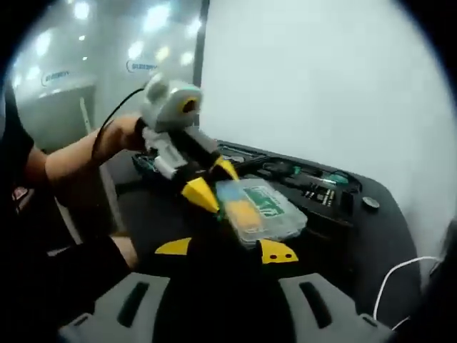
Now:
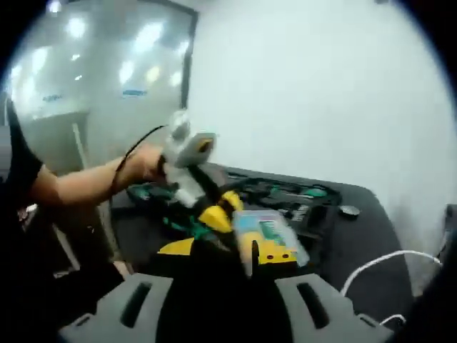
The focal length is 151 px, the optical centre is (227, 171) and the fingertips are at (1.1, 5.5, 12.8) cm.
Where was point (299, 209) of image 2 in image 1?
[326, 193]
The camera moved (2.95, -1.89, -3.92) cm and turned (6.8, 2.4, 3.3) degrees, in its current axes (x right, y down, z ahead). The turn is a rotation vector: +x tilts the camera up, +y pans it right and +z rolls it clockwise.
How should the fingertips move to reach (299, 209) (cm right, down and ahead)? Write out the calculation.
Same point in image 1: (326, 193)
Lens distortion: too large to triangulate
Depth by eye ≈ 28.0 cm
Right of the camera ≈ 15.0 cm
Down from the camera ≈ 7.9 cm
Offset = (right, down, depth) − fingertips = (15.0, 7.9, 28.0) − (1.1, 5.5, 12.8) = (13.9, 2.4, 15.2) cm
Would the fingertips close on that exact spot? no
